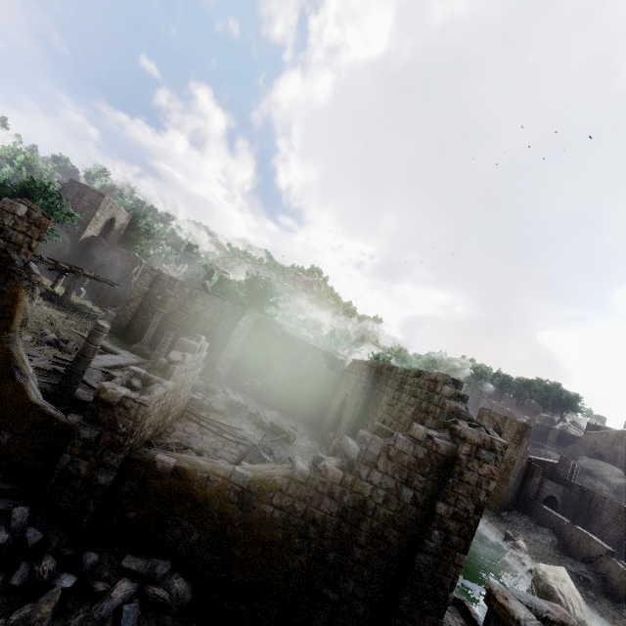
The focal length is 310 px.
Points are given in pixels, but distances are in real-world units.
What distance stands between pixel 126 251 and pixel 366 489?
35533mm

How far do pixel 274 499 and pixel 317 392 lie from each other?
19968mm

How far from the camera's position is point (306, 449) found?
65.5 ft

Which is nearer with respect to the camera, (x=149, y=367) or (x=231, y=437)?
(x=231, y=437)

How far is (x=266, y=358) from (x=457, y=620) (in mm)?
30056

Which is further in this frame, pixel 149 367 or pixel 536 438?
pixel 536 438

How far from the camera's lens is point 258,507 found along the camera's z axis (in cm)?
862

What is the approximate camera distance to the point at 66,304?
24.4m

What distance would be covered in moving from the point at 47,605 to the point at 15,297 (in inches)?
281

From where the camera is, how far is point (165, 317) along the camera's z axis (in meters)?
27.7

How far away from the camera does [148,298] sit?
27.7 meters

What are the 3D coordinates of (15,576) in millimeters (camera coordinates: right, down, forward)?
(-6089, 5389, 6398)

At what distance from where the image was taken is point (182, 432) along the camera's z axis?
13.8m

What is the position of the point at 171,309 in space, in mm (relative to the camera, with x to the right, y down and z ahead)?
(-12573, -305, 27844)

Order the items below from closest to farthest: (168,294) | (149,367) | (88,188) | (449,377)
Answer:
(449,377) → (149,367) → (168,294) → (88,188)

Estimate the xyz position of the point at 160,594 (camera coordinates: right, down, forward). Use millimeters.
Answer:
(-3538, 6542, 7281)

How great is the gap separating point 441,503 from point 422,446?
5.04 feet

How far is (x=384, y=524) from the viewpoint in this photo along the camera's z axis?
351 inches

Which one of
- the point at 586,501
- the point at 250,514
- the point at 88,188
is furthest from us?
the point at 586,501

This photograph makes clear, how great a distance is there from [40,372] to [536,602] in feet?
53.6

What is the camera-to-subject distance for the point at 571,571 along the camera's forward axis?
29.0m

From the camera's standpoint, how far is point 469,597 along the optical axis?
72.7 feet
